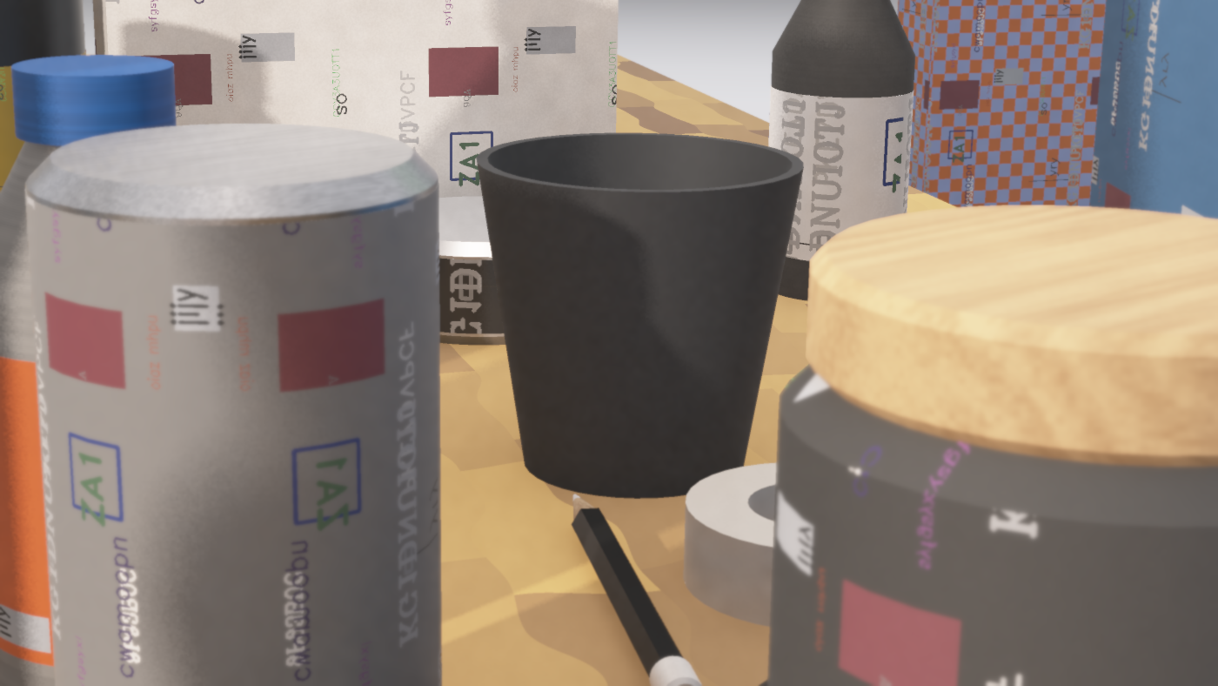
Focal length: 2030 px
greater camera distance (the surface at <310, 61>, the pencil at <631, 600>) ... the surface at <310, 61>
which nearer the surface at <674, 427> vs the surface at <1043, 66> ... the surface at <674, 427>
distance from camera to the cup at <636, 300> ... 51 cm
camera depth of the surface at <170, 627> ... 32 cm
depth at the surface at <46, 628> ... 39 cm
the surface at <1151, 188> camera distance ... 39 cm
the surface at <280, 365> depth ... 31 cm
